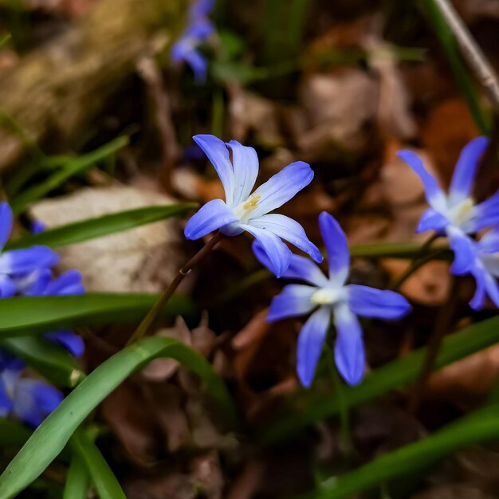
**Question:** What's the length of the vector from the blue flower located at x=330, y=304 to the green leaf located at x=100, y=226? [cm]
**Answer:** It comes to 5.3 centimeters.

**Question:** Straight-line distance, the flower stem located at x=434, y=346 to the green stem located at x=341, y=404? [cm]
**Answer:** Roughly 2.4 centimeters in a straight line.

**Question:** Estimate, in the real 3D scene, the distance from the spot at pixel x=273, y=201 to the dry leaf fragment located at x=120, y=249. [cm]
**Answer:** approx 7.6 centimeters

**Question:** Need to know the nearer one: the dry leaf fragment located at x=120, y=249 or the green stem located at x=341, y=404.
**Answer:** That would be the green stem.

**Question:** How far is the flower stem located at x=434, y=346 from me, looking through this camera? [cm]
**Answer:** The camera is 20.3 centimeters from the flower stem located at x=434, y=346.

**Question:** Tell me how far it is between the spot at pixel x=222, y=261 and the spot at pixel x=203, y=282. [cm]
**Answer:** It comes to 1.3 centimeters.

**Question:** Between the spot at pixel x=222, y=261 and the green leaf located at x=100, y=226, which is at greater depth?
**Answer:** The spot at pixel x=222, y=261 is more distant.

